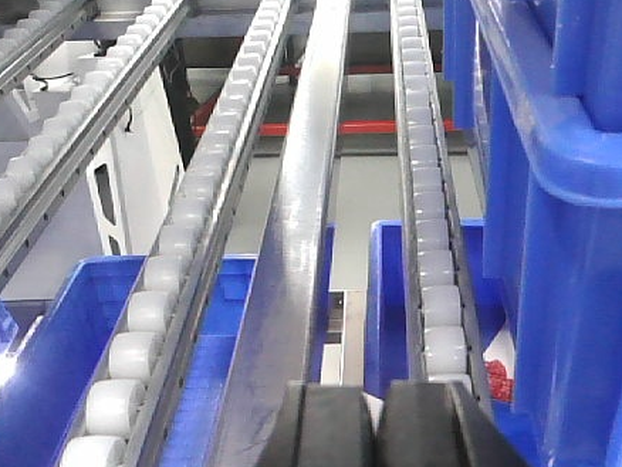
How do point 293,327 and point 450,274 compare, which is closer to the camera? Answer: Point 293,327.
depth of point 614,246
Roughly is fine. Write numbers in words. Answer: Twenty-two centimetres.
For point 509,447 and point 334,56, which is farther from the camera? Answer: Point 334,56.
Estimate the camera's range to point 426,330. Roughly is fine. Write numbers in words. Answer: Forty centimetres.
